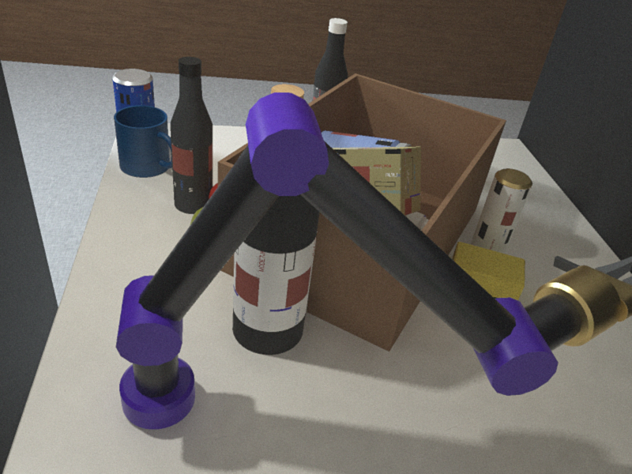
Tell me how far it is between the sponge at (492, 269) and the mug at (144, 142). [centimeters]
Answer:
Around 56.6 centimetres.
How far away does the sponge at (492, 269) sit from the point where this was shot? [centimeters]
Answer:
Around 77.8 centimetres.
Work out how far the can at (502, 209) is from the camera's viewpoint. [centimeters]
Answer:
Around 80.6 centimetres.
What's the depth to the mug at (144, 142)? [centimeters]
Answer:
Around 89.9 centimetres.
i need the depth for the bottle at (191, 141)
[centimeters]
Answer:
Around 79.5 centimetres.
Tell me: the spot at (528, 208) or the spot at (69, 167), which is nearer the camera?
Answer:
The spot at (528, 208).
